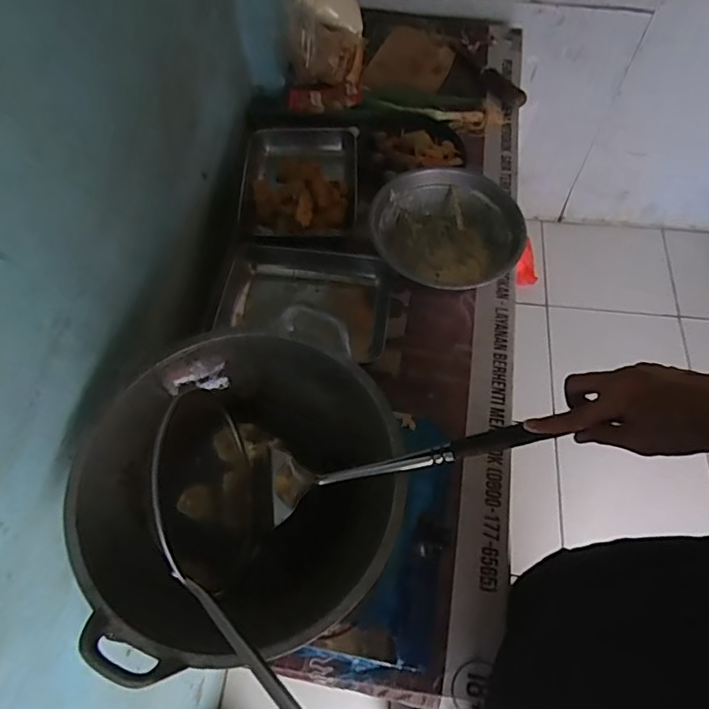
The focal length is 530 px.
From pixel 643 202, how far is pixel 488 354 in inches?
48.36

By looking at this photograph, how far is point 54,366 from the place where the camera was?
536mm

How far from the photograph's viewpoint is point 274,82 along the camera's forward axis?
3.548 ft

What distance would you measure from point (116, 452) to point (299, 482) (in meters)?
0.212

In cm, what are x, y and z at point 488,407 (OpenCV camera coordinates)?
(19.5, 7.8, 77.7)

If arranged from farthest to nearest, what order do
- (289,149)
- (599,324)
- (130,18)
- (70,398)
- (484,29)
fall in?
(599,324) > (484,29) > (289,149) > (130,18) > (70,398)

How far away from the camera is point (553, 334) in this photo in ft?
5.346

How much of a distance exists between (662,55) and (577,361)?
816 millimetres

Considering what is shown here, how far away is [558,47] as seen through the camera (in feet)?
4.334

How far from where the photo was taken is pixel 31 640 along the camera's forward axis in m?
0.549

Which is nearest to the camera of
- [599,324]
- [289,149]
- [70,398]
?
[70,398]

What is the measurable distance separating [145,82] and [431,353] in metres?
0.539

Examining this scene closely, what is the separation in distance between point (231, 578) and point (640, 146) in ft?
5.267

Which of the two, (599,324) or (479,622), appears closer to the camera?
(479,622)

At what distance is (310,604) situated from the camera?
0.552 meters

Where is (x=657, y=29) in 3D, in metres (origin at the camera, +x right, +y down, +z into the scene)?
(0.713, -0.765, 1.259)

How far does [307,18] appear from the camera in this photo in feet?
3.418

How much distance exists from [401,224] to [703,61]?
1013 millimetres

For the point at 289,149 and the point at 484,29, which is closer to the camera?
the point at 289,149

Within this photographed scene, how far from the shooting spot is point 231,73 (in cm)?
93.1

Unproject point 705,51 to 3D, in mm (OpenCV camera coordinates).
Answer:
(850, -733, 1295)

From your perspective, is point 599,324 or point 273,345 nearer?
point 273,345

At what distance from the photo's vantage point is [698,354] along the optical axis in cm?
155.6
